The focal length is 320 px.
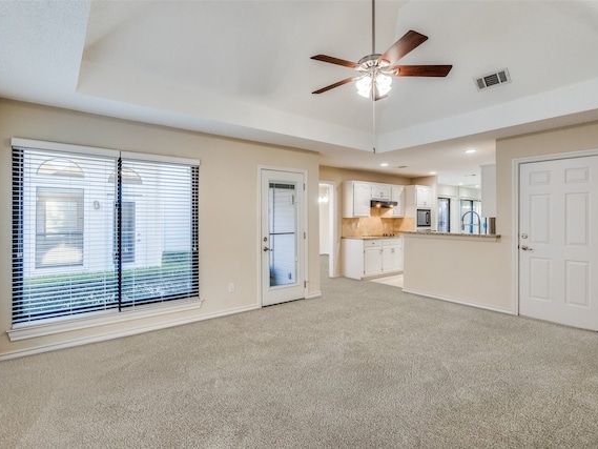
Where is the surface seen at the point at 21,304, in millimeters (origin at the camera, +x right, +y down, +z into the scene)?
(-2677, 770, 3057)

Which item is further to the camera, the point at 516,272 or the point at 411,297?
the point at 411,297

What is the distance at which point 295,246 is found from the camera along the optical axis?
16.9 ft

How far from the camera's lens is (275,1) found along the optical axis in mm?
2815

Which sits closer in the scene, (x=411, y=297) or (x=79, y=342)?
(x=79, y=342)

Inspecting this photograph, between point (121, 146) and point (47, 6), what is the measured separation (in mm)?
1959

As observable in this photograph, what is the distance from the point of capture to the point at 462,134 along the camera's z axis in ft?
14.4

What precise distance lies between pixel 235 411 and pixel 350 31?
3523 millimetres

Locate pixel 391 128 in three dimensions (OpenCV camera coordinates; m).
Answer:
(1.46, -1.52, 5.17)

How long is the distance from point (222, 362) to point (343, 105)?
3531mm

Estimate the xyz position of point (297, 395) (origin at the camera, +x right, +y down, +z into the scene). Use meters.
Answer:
(-0.01, 1.27, 2.39)

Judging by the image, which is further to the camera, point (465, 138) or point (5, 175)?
point (465, 138)

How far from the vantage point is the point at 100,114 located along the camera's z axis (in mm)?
3428

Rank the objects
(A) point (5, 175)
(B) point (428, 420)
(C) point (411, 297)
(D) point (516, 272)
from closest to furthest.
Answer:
1. (B) point (428, 420)
2. (A) point (5, 175)
3. (D) point (516, 272)
4. (C) point (411, 297)

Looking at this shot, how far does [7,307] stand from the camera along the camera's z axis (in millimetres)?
2993

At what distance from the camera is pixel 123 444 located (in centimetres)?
186

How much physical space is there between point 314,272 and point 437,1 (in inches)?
152

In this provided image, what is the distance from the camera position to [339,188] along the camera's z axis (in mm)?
7256

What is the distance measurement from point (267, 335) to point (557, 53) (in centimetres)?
414

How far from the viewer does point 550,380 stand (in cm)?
266

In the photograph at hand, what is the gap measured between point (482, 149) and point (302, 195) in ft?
9.94

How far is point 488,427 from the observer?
2054 mm

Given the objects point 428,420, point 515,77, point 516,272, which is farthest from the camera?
point 516,272
